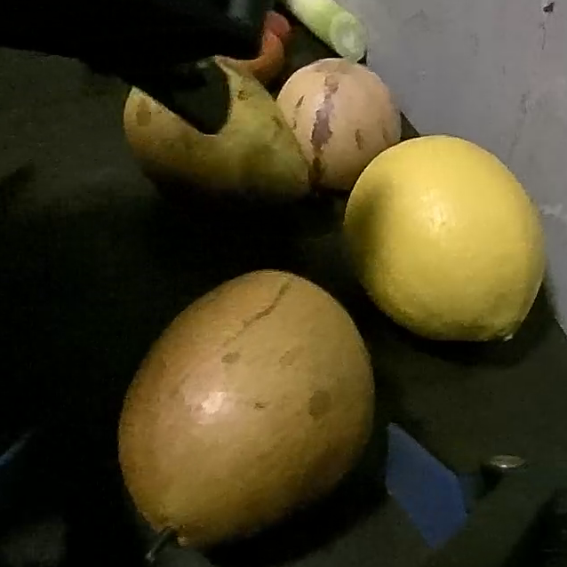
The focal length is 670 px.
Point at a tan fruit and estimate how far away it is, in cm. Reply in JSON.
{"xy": [249, 409], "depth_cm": 13.3}
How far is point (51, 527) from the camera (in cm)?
16.3
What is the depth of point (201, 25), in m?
0.12
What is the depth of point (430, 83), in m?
0.26
